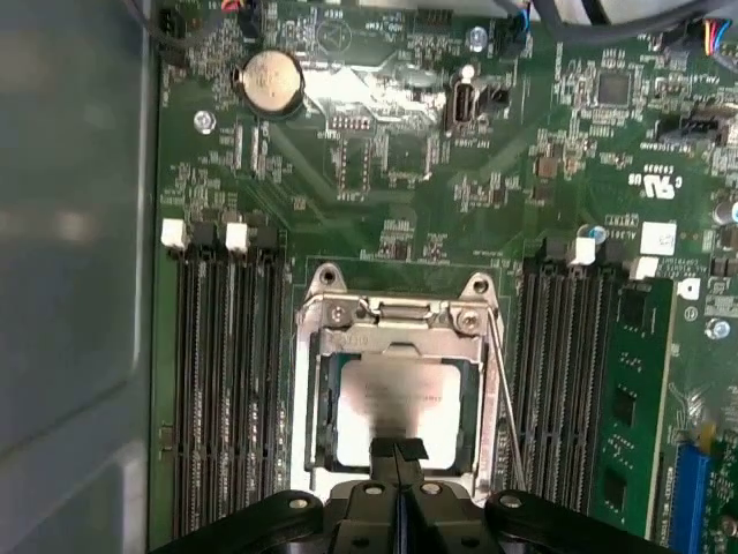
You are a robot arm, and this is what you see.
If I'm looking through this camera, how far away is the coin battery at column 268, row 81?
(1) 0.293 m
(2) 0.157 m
2
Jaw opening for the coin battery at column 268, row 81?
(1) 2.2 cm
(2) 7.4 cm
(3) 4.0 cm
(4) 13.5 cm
1
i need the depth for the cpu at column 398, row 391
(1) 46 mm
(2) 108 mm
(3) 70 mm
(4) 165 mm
4
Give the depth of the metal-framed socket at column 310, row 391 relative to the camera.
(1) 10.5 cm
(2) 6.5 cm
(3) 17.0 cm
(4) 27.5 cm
3
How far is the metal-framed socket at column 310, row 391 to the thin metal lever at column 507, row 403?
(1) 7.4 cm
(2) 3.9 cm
1
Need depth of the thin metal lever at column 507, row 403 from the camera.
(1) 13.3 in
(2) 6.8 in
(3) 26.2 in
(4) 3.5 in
2
